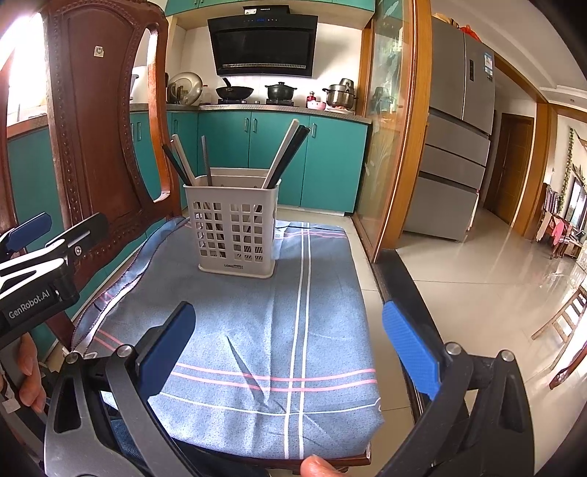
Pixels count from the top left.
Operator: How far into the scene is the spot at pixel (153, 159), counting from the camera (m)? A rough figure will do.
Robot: 1.03
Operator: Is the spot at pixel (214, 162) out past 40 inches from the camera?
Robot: yes
